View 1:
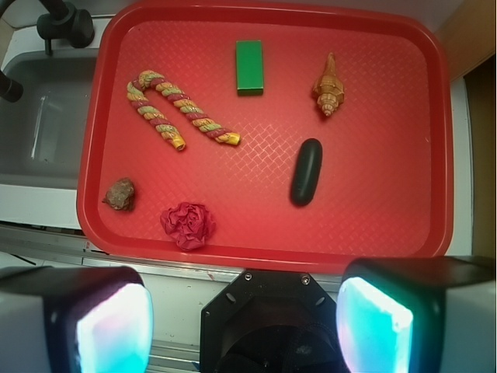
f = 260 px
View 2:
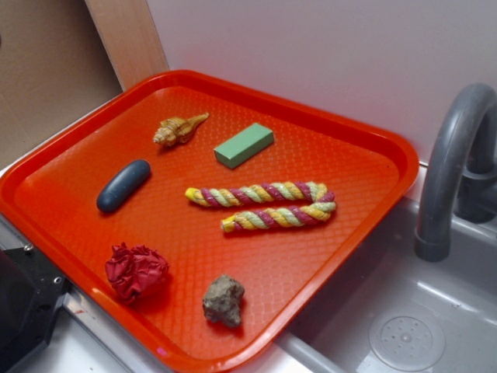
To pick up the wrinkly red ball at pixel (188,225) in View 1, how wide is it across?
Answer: I'd put it at 0.046 m.
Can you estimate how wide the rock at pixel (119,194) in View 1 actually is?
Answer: I'd estimate 0.029 m.
